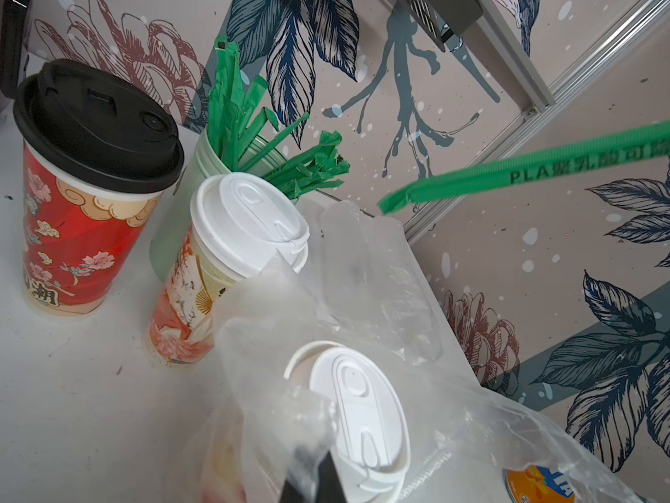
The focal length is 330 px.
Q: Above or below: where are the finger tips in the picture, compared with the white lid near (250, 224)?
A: Below
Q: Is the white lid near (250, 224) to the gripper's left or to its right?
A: Left
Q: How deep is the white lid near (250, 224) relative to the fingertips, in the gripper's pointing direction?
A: 13.8 centimetres
